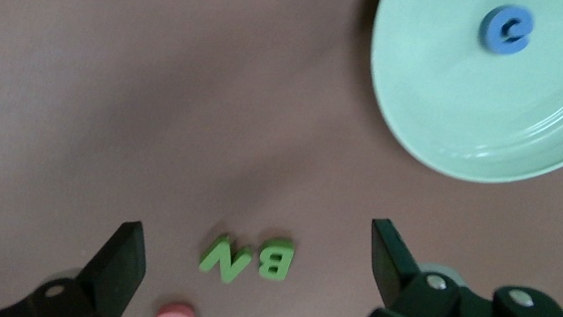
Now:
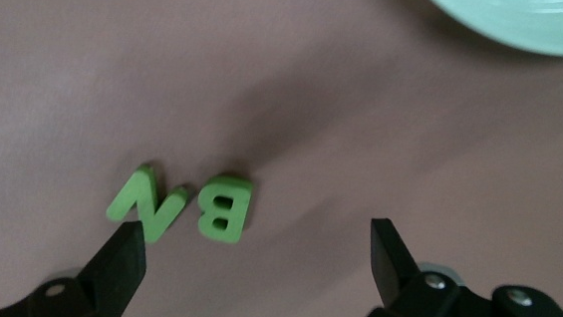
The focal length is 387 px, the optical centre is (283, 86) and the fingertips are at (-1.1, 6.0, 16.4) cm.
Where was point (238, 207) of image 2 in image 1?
[285, 259]
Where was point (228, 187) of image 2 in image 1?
[279, 248]
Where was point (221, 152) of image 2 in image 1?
[272, 224]
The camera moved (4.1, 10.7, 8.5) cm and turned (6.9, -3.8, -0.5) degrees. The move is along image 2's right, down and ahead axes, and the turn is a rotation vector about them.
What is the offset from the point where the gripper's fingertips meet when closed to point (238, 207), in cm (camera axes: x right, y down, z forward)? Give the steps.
In image 1: (285, 259)
Lens distortion: small
Corrected for the turn = (285, 259) rotated by (-6.9, 3.8, 0.5) degrees = (310, 319)
Parallax in y = 319 - 207 = 112 px
Pixels from centre = 319 - 86 = 233 px
Depth = (focal length * move down - pixels from centre * move ahead) / parallax = (387 * 10.7 - 233 * 8.5) / 112 = (4140.9 - 1980.5) / 112 = 2160.4 / 112 = 19.3 cm
Right of the camera = (x - centre x) * depth / focal length = (238 - 283) * 19.3 / 387 = -2.2 cm
Down from the camera = (y - centre y) * depth / focal length = (207 - 86) * 19.3 / 387 = 6.0 cm
From the fingertips = (right, down, depth) - fingertips = (-2.2, 6.0, 19.3) - (-1.1, 6.0, 16.4) = (-1.1, 0.0, 2.9) cm
Would the fingertips close on that exact spot? no
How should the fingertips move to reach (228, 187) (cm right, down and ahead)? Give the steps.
In image 1: (279, 248)
Lens distortion: small
Corrected for the turn = (279, 248) rotated by (-6.9, 3.8, 0.5) degrees = (304, 306)
Parallax in y = 306 - 187 = 119 px
Pixels from centre = 306 - 86 = 220 px
Depth = (focal length * move down - pixels from centre * move ahead) / parallax = (387 * 10.7 - 220 * 8.5) / 119 = (4140.9 - 1870) / 119 = 2270.9 / 119 = 19.1 cm
Right of the camera = (x - centre x) * depth / focal length = (228 - 283) * 19.1 / 387 = -2.7 cm
Down from the camera = (y - centre y) * depth / focal length = (187 - 86) * 19.1 / 387 = 5.0 cm
From the fingertips = (right, down, depth) - fingertips = (-2.7, 5.0, 19.1) - (-1.1, 6.0, 16.4) = (-1.6, -1.0, 2.7) cm
Would the fingertips close on that exact spot? no
